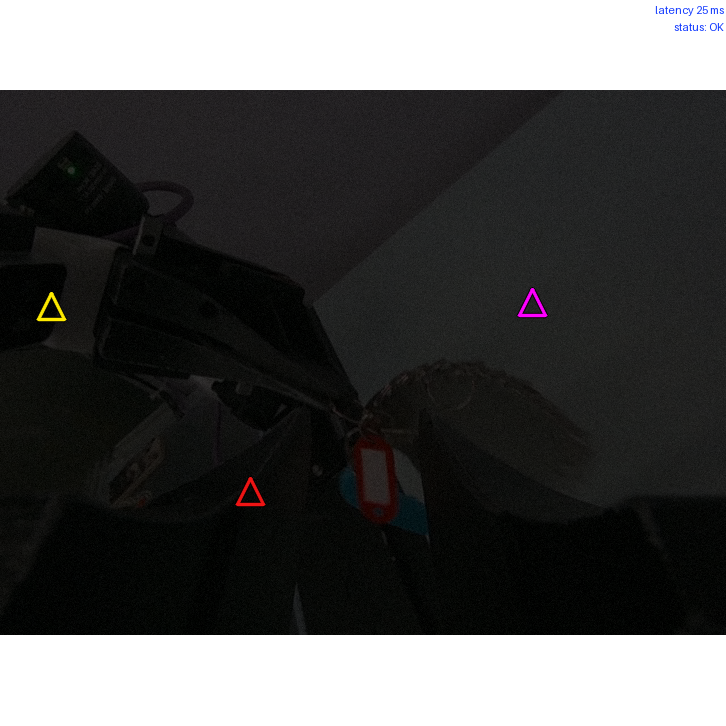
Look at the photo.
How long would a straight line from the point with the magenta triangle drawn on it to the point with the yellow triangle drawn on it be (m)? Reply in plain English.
Taking depth into account, the point with the magenta triangle drawn on it and the point with the yellow triangle drawn on it are 0.463 m apart.
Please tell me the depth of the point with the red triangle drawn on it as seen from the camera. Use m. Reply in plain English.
The depth of the point with the red triangle drawn on it is 0.079 m.
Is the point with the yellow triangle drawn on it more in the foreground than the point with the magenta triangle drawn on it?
Yes
